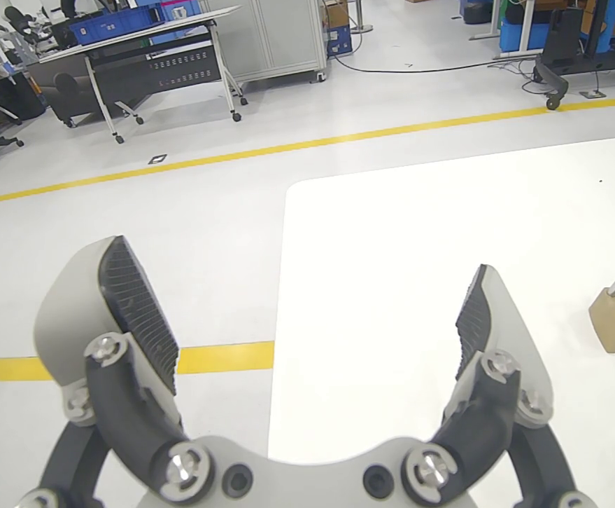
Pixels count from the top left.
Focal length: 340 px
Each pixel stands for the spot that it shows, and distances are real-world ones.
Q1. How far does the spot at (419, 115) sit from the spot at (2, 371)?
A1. approximately 2.57 metres

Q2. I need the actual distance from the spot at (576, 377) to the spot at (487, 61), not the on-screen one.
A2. approximately 3.20 metres

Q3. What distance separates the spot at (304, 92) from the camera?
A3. approximately 2.85 metres

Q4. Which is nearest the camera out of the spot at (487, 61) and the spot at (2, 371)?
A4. the spot at (2, 371)

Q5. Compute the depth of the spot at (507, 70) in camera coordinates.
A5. approximately 2.44 metres

